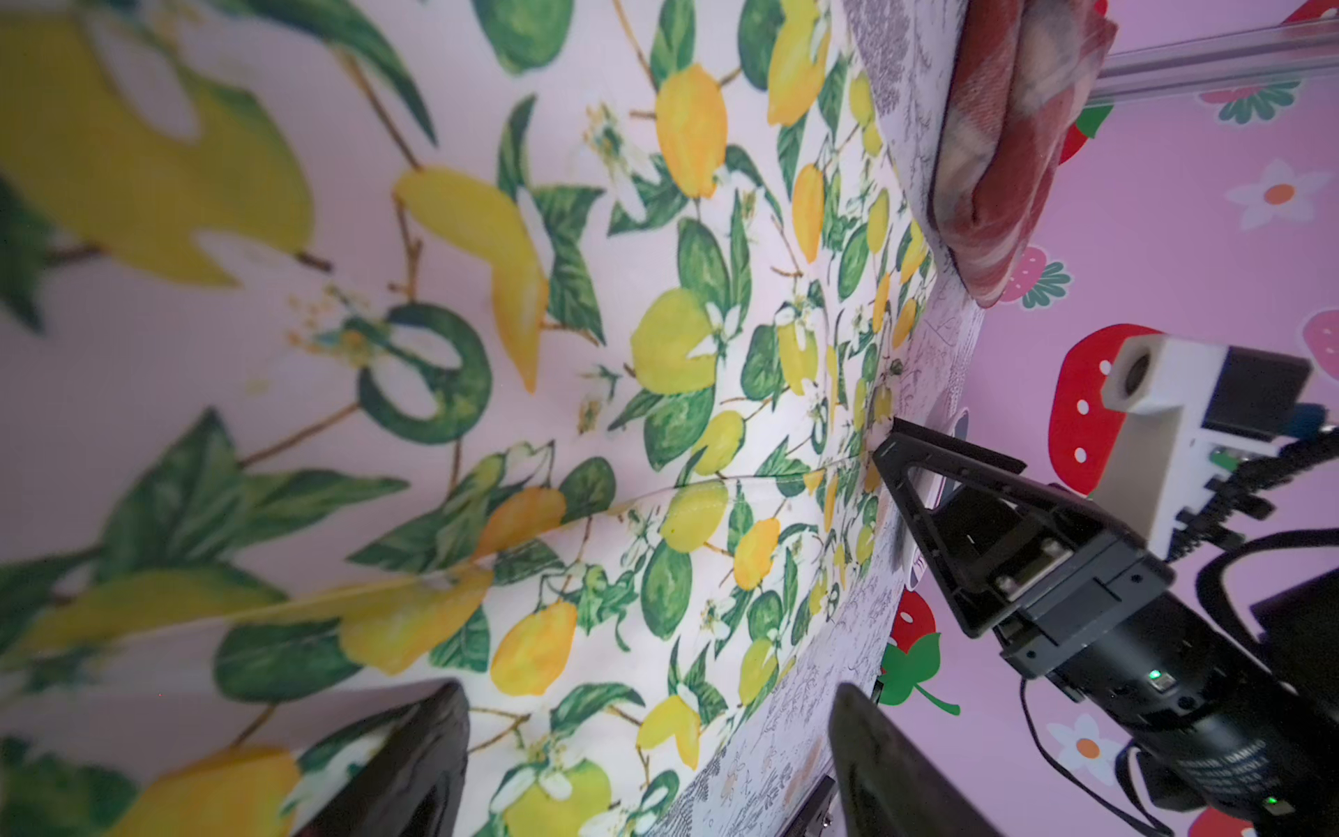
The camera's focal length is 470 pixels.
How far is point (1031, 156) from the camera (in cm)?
24.1
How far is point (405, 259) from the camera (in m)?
0.063
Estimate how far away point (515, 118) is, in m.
0.071
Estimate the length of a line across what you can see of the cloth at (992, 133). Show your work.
True span ≈ 6.7 cm
Edges: (947, 115), (1058, 161)
Apparent span = √((1058 - 947)² + (161 - 115)²) = 120 px
